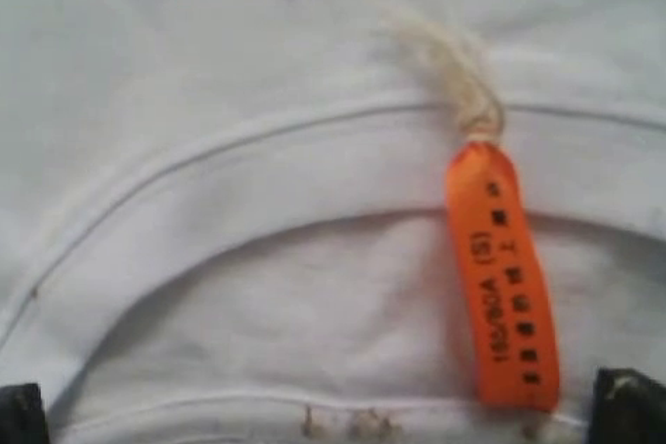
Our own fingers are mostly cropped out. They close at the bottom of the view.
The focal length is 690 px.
The lateral correction needed for the orange neck tag at (502, 276) is to the right.
From where the picture was taken, the ribbed collar at (284, 430) is about 5 inches away.
Judging by the wrist camera, the tool tip reaches alignment with the orange neck tag at (502, 276) by moving up.
